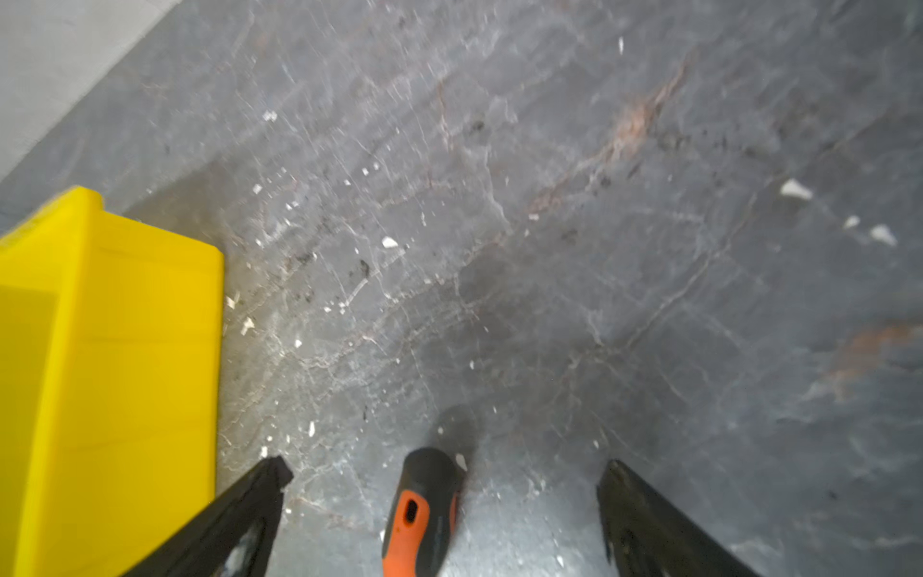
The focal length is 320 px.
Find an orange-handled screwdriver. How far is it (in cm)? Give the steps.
Pixel: (421, 520)
Endpoints: (391, 507), (454, 524)
Size in the image = √((454 − 391)² + (524 − 507)²) = 65 px
True size ≈ 2.5 cm
Distance = focal length × true size ÷ size in the image = 320 × 2.5 ÷ 65 = 12.3 cm
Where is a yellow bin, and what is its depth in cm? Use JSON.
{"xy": [110, 289], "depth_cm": 16.1}
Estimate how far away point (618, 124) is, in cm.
13.7
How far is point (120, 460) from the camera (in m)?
0.154
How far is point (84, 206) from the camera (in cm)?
15.7
